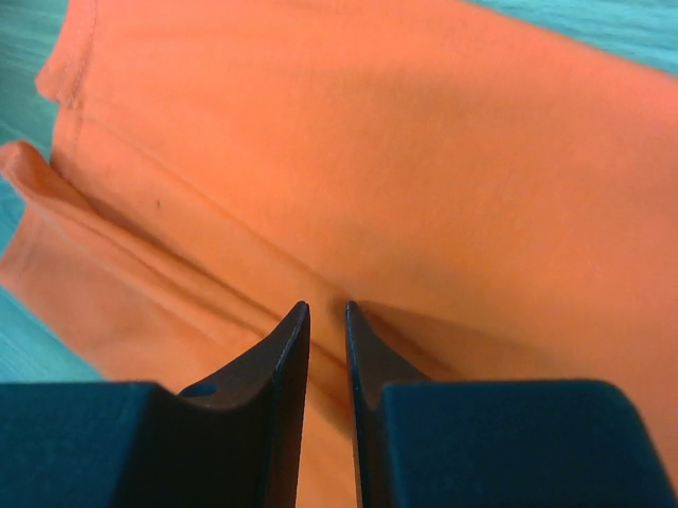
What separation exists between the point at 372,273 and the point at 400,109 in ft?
0.19

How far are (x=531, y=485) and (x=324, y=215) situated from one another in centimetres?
13.6

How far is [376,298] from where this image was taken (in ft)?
0.50

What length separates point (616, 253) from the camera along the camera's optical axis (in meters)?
0.12

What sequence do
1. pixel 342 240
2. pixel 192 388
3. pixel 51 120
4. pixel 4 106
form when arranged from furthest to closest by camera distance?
pixel 4 106
pixel 51 120
pixel 342 240
pixel 192 388

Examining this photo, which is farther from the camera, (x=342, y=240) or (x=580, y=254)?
(x=342, y=240)

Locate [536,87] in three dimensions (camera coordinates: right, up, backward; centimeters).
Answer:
(5.8, 5.0, -12.2)

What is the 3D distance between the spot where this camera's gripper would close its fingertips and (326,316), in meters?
0.01

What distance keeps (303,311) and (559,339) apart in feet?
0.26

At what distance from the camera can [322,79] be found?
154 mm

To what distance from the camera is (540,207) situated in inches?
4.92

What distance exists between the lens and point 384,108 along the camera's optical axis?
0.14 metres

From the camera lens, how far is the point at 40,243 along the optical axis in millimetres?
236

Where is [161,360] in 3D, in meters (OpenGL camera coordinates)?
(-0.087, -0.050, -0.200)

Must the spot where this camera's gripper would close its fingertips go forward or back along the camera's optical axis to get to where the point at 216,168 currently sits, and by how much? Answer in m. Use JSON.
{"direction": "forward", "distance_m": 0.034}

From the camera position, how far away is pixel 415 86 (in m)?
0.14

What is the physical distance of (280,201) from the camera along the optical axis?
0.17 metres

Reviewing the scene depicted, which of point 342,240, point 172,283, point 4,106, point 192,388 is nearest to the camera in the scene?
point 192,388

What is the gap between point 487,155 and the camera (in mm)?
130

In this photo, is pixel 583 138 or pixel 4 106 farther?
pixel 4 106

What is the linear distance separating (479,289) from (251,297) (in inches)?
3.69

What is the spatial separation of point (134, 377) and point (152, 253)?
0.07 meters

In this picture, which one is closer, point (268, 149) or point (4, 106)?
point (268, 149)

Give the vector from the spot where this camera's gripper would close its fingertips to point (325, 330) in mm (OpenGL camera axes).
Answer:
(0, -9, -13)

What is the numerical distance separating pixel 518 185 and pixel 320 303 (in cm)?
8.2

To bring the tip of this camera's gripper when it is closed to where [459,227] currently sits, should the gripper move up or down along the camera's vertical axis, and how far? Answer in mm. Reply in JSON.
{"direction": "up", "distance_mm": 29}

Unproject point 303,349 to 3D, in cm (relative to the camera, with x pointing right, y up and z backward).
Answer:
(-1.1, -2.6, -11.7)
